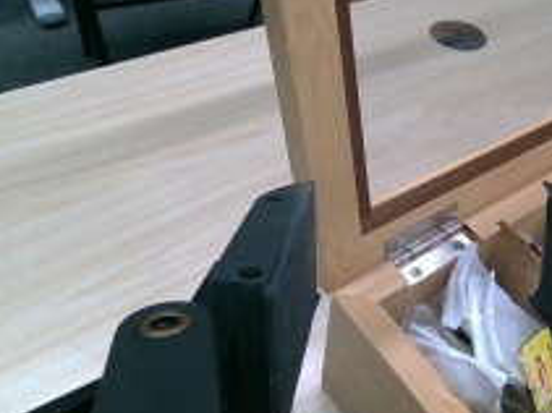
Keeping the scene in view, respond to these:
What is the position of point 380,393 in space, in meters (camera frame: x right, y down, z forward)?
(0.038, 0.068, 0.203)

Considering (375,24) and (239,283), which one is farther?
(375,24)

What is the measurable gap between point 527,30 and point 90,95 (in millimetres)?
291

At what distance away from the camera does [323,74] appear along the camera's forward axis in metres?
0.170

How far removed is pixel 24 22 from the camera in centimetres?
161.3

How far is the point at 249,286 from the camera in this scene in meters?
0.078

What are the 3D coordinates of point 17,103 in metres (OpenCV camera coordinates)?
(-0.161, -0.066, 0.398)

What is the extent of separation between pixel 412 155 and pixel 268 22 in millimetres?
76

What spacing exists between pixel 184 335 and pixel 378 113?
0.137 metres

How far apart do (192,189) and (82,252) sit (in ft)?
0.221

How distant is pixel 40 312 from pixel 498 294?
0.691ft

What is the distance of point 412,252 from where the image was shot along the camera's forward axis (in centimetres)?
21.7

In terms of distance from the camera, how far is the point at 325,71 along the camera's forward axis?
0.170 meters

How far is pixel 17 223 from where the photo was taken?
0.328 meters

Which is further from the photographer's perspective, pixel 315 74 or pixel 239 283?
pixel 315 74

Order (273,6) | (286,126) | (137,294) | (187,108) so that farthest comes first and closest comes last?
(187,108), (137,294), (286,126), (273,6)

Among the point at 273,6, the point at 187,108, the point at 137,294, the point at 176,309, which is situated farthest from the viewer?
the point at 187,108

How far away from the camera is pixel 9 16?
5.355 ft

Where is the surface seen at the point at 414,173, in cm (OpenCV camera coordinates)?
(5.3, -1.3, 21.3)

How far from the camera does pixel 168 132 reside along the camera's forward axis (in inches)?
14.95

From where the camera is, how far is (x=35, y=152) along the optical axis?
36.6 centimetres

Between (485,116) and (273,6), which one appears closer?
(273,6)

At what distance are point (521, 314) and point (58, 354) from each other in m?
0.203
